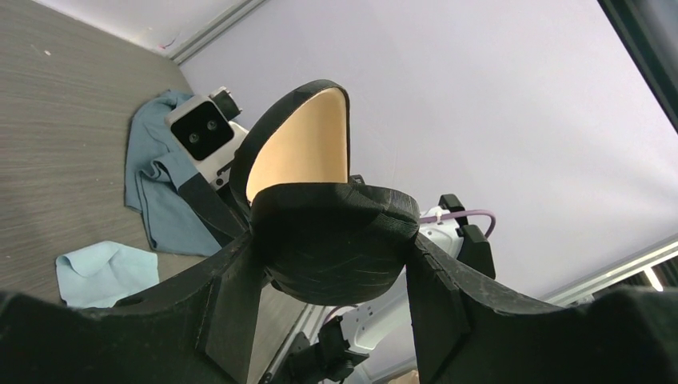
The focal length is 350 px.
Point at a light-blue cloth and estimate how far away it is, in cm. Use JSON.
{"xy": [106, 271], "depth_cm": 40.6}
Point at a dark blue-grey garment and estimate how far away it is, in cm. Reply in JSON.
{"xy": [158, 167], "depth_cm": 55.7}
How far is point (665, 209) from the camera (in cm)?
76.9
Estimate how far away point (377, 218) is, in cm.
12.0
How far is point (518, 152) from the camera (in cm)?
81.1
